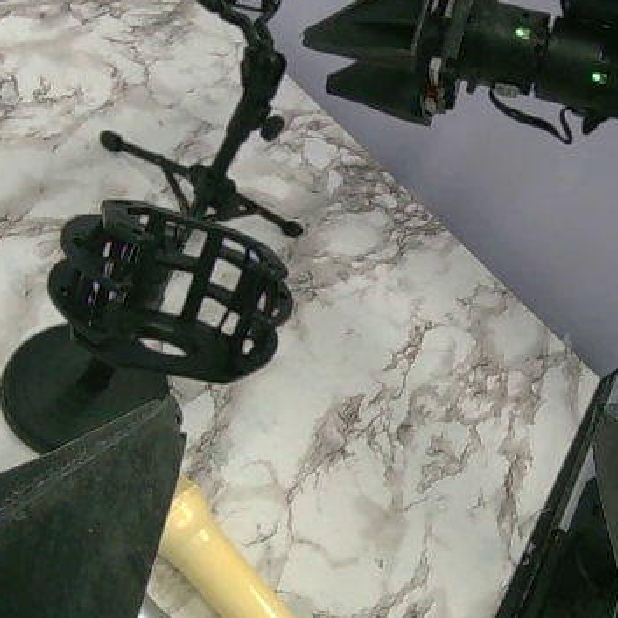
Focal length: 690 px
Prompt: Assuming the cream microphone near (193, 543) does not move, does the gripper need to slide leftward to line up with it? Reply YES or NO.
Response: YES

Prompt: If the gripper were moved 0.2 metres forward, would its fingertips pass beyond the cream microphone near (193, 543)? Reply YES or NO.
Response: YES

